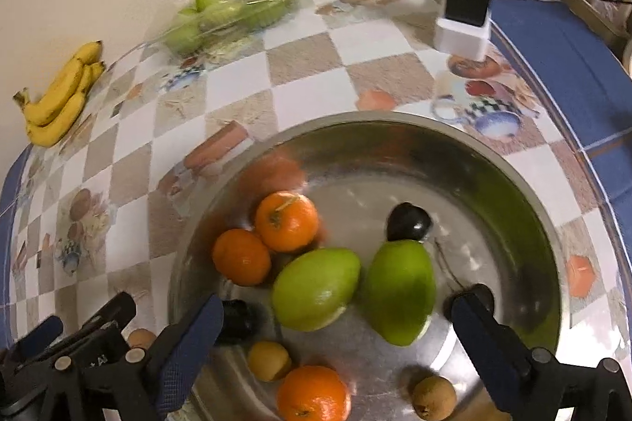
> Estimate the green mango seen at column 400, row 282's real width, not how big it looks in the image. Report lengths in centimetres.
3.7 cm
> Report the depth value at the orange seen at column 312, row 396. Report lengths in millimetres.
124 mm
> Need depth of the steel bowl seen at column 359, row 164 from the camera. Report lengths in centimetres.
18.8 cm
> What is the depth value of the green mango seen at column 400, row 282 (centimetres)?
13.4 cm
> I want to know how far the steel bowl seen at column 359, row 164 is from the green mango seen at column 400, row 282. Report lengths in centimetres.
8.6 cm
